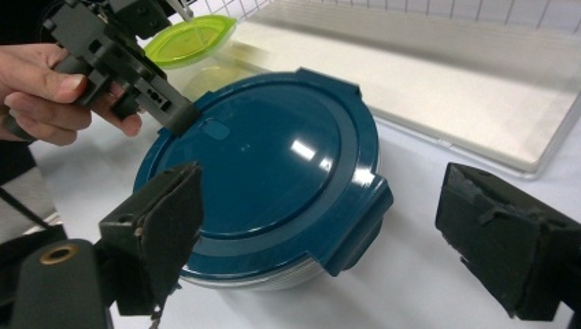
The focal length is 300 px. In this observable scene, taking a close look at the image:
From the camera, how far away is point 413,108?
0.240 metres

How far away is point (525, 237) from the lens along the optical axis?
63 mm

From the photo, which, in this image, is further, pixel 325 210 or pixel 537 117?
pixel 537 117

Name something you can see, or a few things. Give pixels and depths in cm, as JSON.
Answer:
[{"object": "yellow-green lid", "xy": [185, 37], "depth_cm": 35.0}, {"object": "dark teal clip lid", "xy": [267, 150], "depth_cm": 17.7}]

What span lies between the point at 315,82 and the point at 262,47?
0.660 feet

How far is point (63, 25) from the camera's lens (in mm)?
202

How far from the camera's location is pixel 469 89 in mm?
237

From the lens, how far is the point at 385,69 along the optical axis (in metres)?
0.281

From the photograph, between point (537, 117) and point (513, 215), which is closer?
point (513, 215)

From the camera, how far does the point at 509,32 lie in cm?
27.2

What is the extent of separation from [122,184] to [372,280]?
245 millimetres

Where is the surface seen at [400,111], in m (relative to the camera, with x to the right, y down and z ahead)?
(0.090, -0.043, 0.241)

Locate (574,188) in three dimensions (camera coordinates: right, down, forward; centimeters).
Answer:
(17.5, 1.5, 18.2)

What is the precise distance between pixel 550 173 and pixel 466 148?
5.0 cm

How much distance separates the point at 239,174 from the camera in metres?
0.172

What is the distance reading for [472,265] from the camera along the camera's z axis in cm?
8.0

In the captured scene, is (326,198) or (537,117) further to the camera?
(537,117)

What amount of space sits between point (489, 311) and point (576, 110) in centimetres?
16.1
